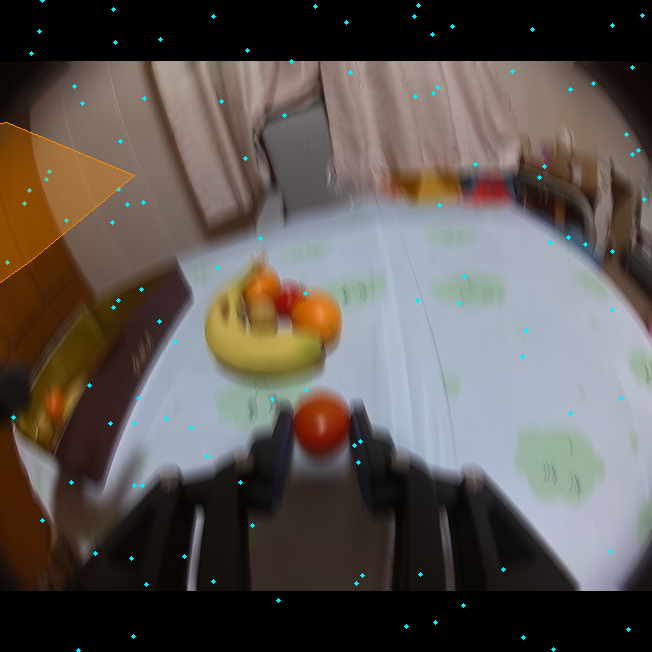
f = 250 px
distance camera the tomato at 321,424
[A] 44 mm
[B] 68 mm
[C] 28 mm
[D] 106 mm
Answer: D
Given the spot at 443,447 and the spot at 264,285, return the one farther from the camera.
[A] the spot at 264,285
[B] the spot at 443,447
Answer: A
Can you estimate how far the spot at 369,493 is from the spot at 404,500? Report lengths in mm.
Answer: 14 mm
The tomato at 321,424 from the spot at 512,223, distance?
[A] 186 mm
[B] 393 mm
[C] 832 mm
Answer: B
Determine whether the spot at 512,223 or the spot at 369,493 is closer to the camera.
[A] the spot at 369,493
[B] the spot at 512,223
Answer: A
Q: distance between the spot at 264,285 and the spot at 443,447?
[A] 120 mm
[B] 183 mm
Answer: B
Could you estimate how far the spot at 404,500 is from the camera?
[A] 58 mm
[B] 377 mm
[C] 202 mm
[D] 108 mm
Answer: A
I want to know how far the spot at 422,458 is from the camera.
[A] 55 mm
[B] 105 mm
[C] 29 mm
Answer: B
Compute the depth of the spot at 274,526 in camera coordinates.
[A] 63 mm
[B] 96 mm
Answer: B
